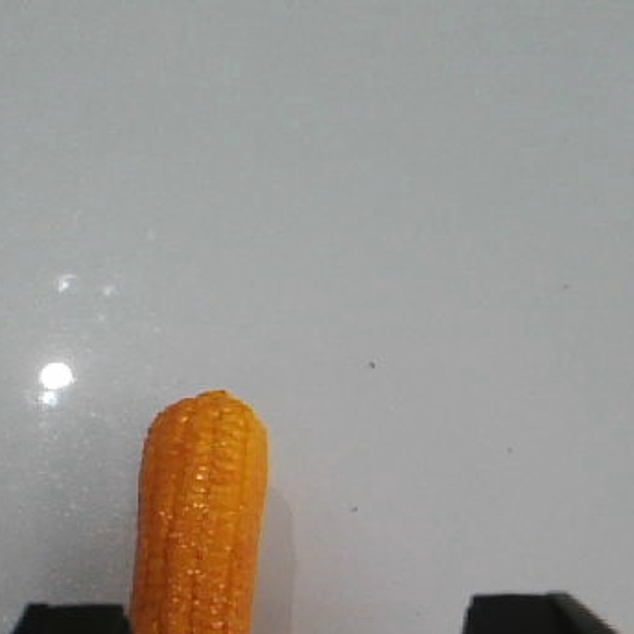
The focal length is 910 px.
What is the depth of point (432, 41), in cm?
46.2
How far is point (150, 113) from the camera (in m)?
0.435
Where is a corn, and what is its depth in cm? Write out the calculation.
Pixel: (203, 470)
Edge pixels: (132, 597), (252, 607)
Span in the image = √((252 − 132)² + (607 − 597)²) = 120 px
Real span ≈ 3.8 cm
Distance = focal length × real span / span in the image = 910 × 3.8 / 120 = 28.8 cm
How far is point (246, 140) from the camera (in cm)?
42.8
